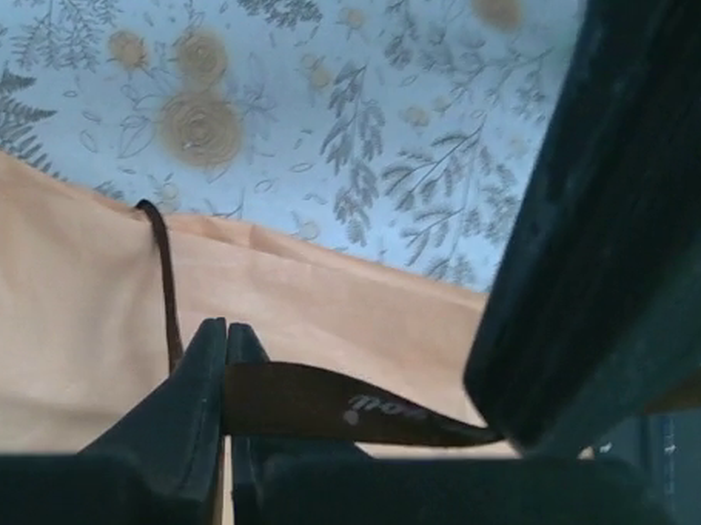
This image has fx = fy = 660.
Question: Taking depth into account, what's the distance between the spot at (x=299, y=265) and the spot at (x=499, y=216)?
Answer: 14.5 centimetres

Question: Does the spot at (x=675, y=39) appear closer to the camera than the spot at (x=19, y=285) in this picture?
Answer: Yes

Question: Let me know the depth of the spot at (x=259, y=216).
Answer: 33.7 centimetres

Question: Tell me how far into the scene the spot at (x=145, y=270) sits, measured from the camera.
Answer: 26.6 centimetres

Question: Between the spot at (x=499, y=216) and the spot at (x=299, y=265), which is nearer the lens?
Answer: The spot at (x=299, y=265)

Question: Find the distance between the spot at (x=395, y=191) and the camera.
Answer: 37.6 centimetres

